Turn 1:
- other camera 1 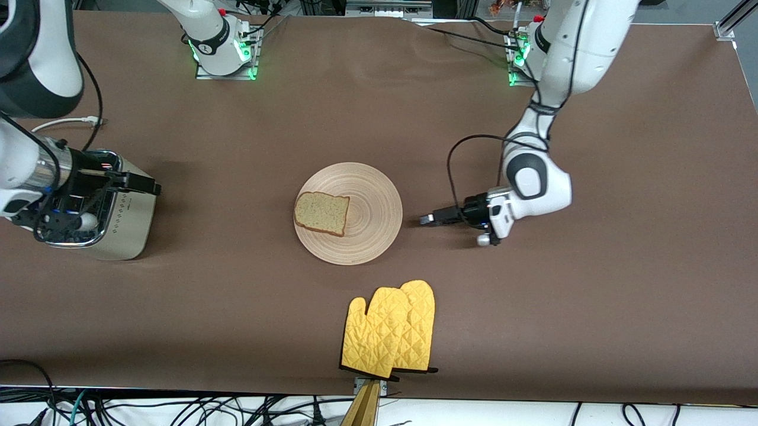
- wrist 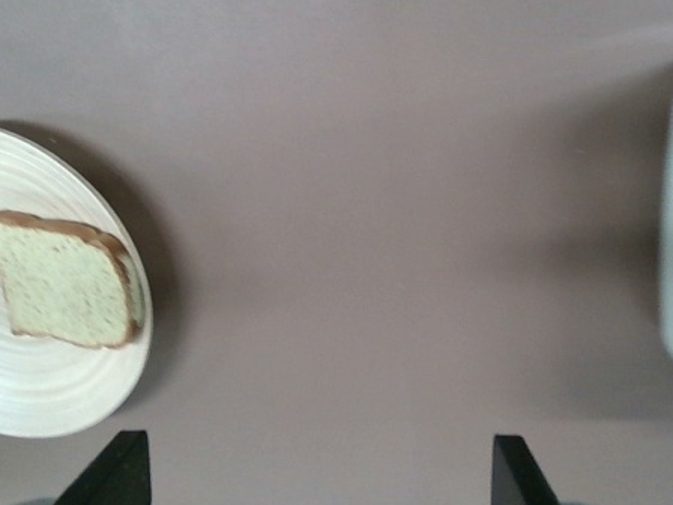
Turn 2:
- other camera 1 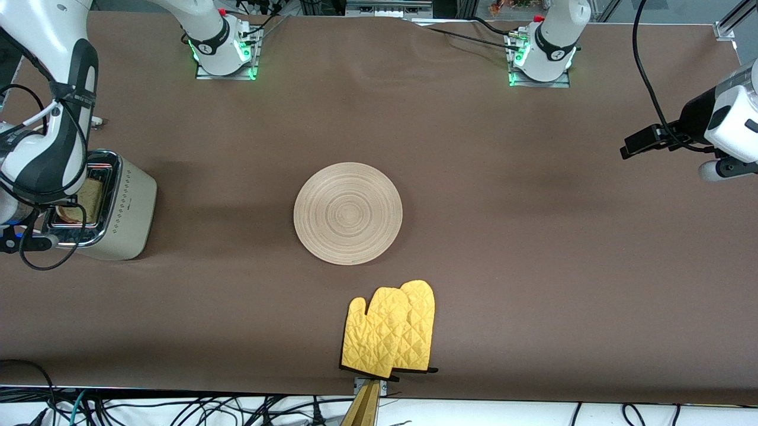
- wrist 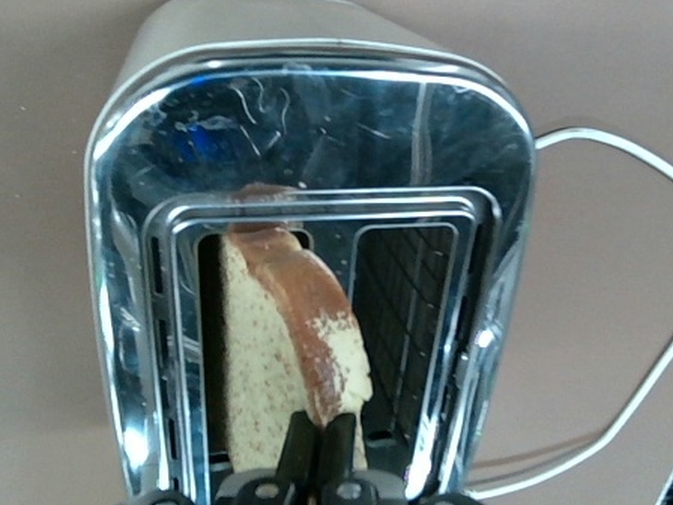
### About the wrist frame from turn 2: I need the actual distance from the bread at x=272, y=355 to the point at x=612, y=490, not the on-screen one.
62.0cm

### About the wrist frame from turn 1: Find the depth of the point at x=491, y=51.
40.7cm

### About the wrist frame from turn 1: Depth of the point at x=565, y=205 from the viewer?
43.4cm

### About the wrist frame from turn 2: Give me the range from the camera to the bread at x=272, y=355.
16.8cm

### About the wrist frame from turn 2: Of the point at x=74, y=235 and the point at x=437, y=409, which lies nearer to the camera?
the point at x=437, y=409

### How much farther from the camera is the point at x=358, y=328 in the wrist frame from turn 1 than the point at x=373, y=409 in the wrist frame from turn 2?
20.2cm

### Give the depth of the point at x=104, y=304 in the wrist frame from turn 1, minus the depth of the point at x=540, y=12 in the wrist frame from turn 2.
13.1cm

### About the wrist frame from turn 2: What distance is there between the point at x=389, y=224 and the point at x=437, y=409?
9.9cm

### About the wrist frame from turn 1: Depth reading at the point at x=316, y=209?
47.4cm

